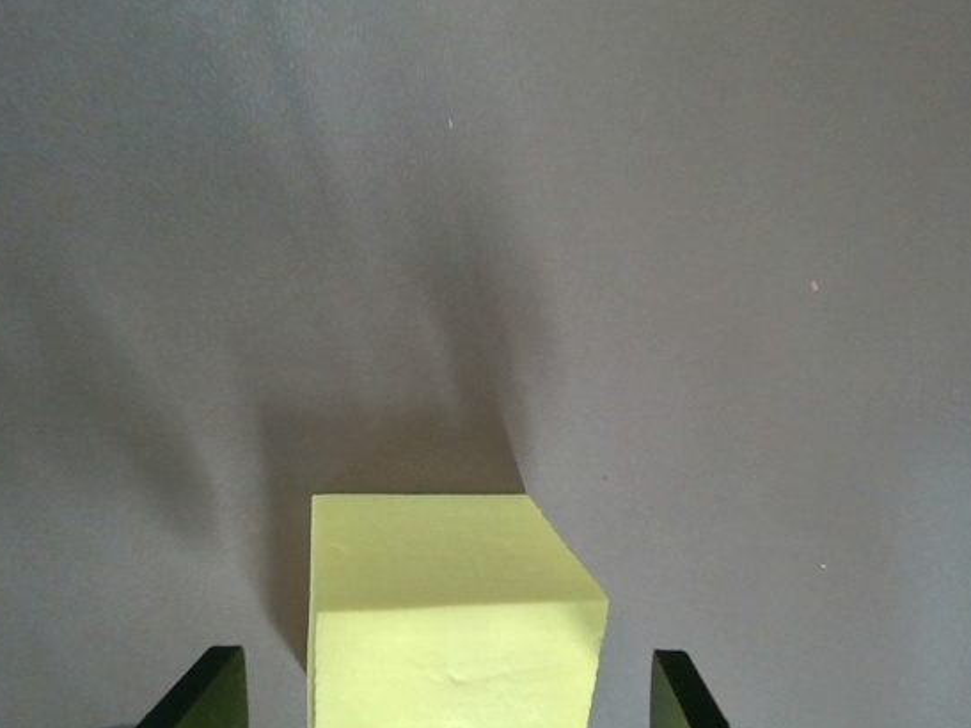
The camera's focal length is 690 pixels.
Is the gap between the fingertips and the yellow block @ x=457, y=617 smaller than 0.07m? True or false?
True.
